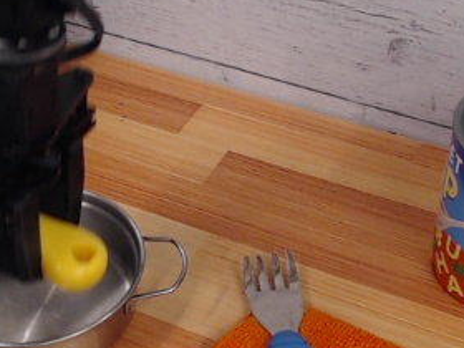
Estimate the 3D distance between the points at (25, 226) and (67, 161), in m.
0.04
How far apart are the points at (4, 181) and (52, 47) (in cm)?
5.9
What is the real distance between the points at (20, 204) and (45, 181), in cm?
4.3
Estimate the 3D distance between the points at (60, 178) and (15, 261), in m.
0.04
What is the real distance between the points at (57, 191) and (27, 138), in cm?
5.2
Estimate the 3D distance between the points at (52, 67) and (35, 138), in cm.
2.8
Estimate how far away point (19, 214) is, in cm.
39.0
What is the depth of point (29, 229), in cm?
40.1
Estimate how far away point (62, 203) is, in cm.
43.4
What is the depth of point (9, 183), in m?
0.39
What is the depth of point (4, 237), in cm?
40.0
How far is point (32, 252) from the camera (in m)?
0.41
